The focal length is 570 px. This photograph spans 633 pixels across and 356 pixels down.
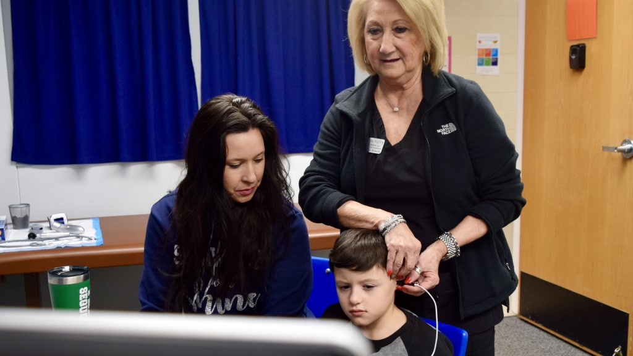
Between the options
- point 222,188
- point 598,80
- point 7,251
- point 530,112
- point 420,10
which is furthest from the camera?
point 530,112

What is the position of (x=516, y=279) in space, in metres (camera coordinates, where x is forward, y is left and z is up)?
(1.53, -0.53, -0.27)

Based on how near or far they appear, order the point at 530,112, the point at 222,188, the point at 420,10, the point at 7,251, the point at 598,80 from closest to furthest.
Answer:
the point at 420,10
the point at 222,188
the point at 7,251
the point at 598,80
the point at 530,112

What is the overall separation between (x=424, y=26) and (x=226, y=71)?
2077 mm

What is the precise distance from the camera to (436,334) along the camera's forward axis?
142 cm

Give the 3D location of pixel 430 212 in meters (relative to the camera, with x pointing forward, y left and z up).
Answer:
(1.47, -0.29, -0.09)

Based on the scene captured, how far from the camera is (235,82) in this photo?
3.34 meters

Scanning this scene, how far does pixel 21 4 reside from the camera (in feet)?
9.63

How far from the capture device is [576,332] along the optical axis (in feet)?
10.2

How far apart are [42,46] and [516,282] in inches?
103

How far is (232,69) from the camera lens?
3318mm

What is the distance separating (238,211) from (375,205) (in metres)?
0.40

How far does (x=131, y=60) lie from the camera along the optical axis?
3129 millimetres

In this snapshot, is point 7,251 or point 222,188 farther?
point 7,251

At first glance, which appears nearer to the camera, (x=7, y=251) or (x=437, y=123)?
(x=437, y=123)

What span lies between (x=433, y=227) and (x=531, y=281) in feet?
7.55

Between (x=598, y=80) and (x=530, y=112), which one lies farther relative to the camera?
(x=530, y=112)

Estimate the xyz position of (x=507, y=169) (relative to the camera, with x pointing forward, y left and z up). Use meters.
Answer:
(1.43, -0.48, 0.02)

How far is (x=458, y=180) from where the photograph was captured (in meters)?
1.44

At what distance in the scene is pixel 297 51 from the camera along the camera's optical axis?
340cm

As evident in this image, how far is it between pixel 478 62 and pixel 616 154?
0.99m

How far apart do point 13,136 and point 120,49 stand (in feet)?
2.37

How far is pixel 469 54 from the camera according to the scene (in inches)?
134
